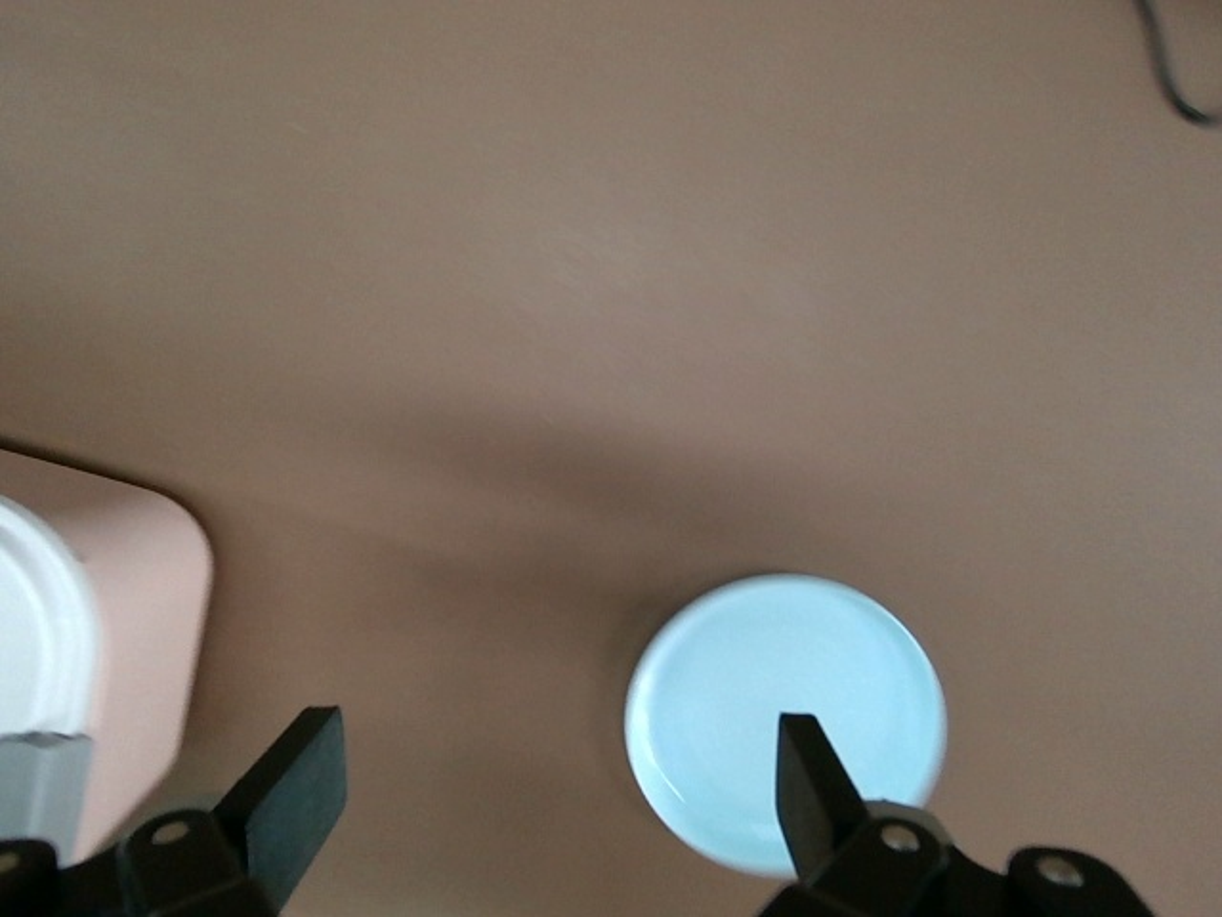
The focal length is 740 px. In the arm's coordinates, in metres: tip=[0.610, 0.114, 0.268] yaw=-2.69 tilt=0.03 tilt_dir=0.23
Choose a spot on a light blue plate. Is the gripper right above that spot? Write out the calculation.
Light blue plate: pixel (766, 648)
Going straight down, the gripper lands at: (608, 511)
Error right in the image ≈ 0.093 m
Error up in the image ≈ -0.083 m
Image right, in the arm's axes = (cos(yaw), sin(yaw)) = (cos(-2.69), sin(-2.69)) = (-0.900, -0.436)
Image up, in the arm's axes = (-sin(yaw), cos(yaw)) = (0.436, -0.900)
Move = error right · image right + error up · image up = 0.093 · (-0.900, -0.436) + (-0.083) · (0.436, -0.900) = (-0.120, 0.034) m
Target = tip + move = (0.610, 0.114) + (-0.120, 0.034) = (0.490, 0.148) m
Length of the move = √((-0.120)² + 0.034²) = 0.125 m
Lined up (within 0.02 m)? 0.125 ≥ 0.02, so no
